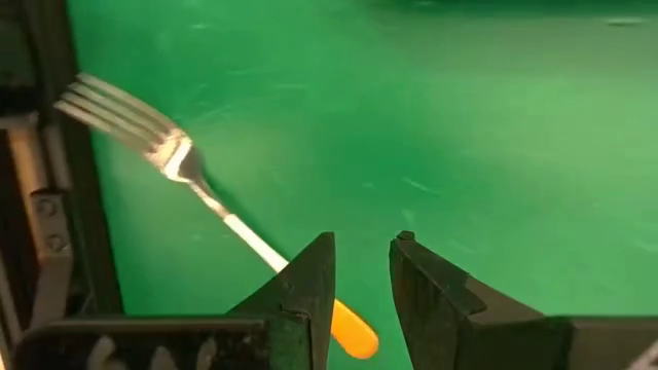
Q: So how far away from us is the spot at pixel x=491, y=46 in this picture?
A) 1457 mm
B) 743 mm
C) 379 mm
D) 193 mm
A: D
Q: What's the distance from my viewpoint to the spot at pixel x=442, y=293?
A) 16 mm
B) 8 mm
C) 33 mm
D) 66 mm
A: D
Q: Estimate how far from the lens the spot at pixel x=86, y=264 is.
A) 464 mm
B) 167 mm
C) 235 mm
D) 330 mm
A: C
